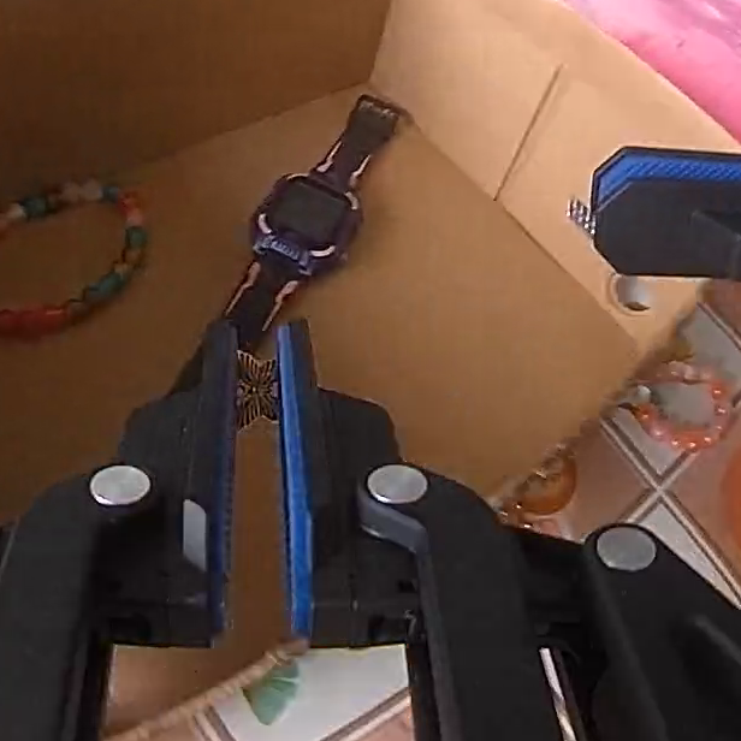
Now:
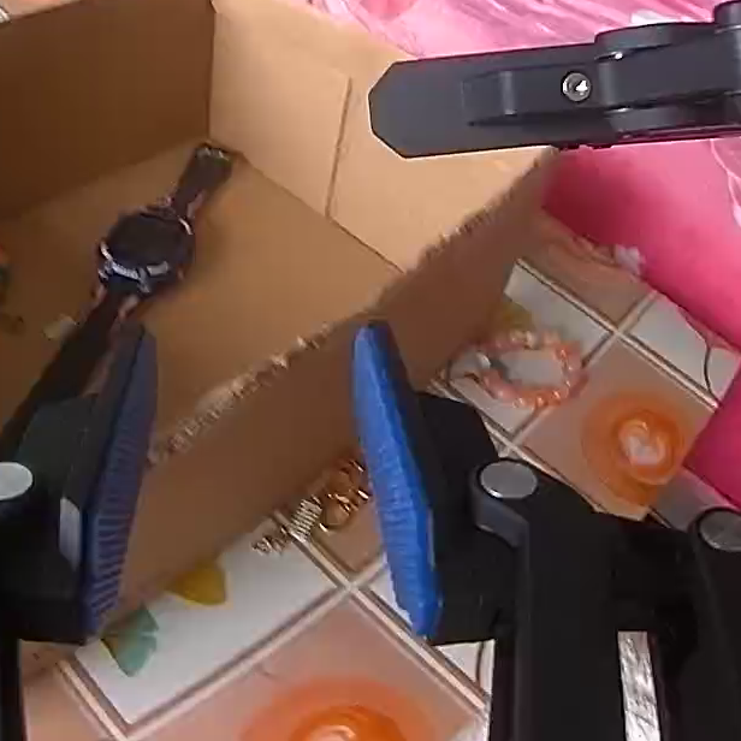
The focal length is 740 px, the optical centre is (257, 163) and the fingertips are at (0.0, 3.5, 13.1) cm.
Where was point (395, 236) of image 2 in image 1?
[569, 237]
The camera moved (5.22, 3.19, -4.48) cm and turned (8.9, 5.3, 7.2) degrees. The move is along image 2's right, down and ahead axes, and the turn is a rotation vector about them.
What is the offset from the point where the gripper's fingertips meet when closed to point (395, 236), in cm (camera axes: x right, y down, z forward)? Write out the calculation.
Same point in image 1: (569, 237)
Lens distortion: too large to triangulate
Estimated depth ≈ 37.2 cm
Right of the camera = (x − centre x) × depth / focal length = (395 − 257) × 37.2 / 740 = 6.9 cm
Down from the camera = (y − centre y) × depth / focal length = (236 − 163) × 37.2 / 740 = 3.7 cm
Offset = (right, down, depth) − fingertips = (6.9, 3.7, 37.2) − (0.0, 3.5, 13.1) = (6.9, 0.2, 24.1) cm
If I closed now, would that point be between the fingertips? no
